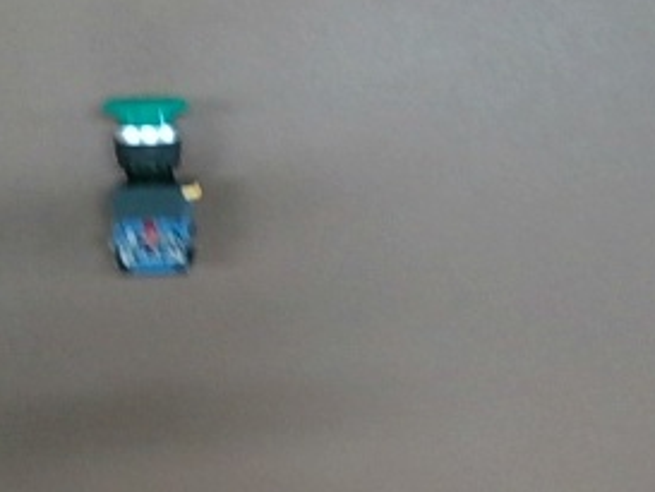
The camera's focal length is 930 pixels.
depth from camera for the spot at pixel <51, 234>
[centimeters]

44.7 cm

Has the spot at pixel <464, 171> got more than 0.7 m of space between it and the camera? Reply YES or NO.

NO

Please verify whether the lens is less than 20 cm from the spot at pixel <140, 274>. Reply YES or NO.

NO

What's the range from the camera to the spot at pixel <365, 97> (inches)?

17.4 in

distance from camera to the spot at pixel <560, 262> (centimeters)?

45.4 cm

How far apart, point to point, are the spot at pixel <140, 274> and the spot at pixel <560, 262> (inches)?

8.0 in

